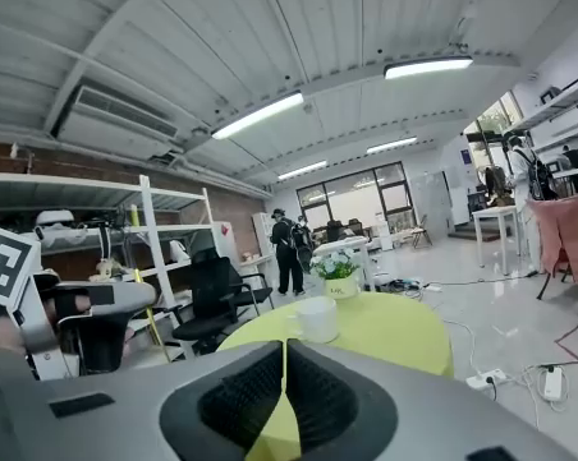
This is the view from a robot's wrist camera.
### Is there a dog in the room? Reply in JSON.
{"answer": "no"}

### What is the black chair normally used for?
Sitting on

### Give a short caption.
Gripper facing a table in a workshop

### Can you tell me which is farther away, the surface at (173, 152) or the cup seen at (317, 317)?
My answer is the surface at (173, 152).

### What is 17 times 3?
51

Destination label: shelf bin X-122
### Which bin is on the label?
X-122

### Please tell me the depth of the surface at (215, 190) as seen from the camera. In metres, please.
I'd say 4.27 m.

